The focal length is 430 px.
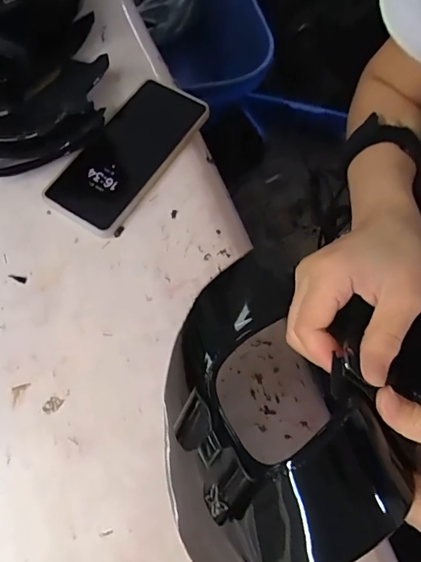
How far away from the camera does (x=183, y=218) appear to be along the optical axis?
38.1cm

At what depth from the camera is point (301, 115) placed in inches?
40.91

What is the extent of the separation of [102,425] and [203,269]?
0.473 ft

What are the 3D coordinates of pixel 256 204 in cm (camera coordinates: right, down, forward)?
(12.5, -20.7, 117.2)

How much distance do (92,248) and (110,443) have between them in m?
0.161

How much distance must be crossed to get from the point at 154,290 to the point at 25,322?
0.350ft

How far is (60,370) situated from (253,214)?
0.900 meters

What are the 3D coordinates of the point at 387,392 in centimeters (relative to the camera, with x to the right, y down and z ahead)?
(9.1, 5.8, 22.4)

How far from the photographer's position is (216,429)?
9.58 inches

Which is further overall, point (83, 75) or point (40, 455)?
point (83, 75)

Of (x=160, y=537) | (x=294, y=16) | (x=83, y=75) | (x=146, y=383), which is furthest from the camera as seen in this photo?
(x=294, y=16)

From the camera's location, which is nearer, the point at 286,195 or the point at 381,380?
the point at 381,380

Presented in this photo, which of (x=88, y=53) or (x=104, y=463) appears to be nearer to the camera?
(x=104, y=463)

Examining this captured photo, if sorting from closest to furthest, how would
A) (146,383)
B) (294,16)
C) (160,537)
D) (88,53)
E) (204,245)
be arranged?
(160,537) → (146,383) → (204,245) → (88,53) → (294,16)

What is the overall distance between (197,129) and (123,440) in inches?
11.02

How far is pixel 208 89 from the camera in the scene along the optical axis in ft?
2.333

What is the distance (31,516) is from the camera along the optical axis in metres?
0.297

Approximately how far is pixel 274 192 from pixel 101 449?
96.7cm

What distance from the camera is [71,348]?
0.343m

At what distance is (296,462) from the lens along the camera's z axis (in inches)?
8.24

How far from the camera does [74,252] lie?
37.5 cm

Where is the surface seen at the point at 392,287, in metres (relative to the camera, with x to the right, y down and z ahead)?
(0.098, 0.003, 0.234)

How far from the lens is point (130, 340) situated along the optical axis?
0.345 metres
